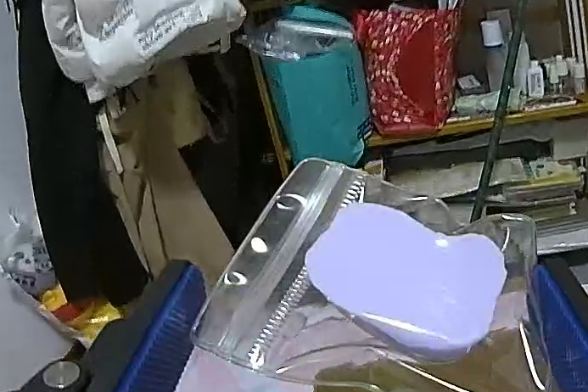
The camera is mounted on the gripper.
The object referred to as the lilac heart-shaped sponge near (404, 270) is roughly 43 millimeters long.
